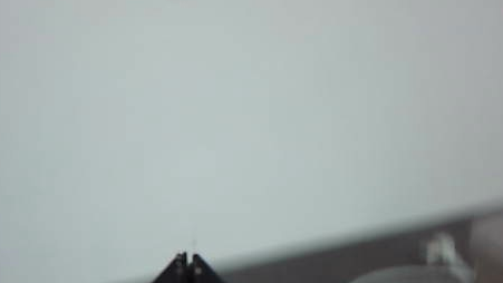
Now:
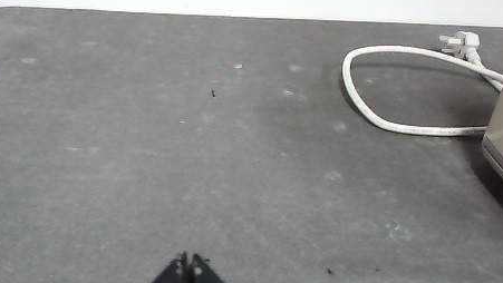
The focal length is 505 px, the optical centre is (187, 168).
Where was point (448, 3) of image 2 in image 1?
[414, 202]
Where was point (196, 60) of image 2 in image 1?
out of view
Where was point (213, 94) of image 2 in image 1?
out of view
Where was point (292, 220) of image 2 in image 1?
out of view
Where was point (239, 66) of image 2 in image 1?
out of view
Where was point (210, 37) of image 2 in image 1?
out of view
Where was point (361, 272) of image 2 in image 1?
out of view
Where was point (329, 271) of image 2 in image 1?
out of view
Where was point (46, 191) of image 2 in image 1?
out of view
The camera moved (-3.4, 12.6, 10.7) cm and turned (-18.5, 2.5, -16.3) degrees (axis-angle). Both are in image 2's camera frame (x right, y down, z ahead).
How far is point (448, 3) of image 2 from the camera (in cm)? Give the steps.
In image 1: (414, 202)
Lens distortion: small
Corrected for the turn = (414, 202) rotated by (18.5, -2.5, 16.3) degrees = (395, 99)
Shift in y = 99 - 3 = 96 px
Pixels from centre = 99 - 168 = -69 px
Depth = (focal length * move down - pixels from centre * move ahead) / shift = (505 * 12.6 - (-69) * 10.7) / 96 = (6363 - (-738.3)) / 96 = 7101.3 / 96 = 74.0 cm
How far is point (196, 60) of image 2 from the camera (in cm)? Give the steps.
In image 1: out of view, so can't triangulate
Depth ~ 59.9 cm
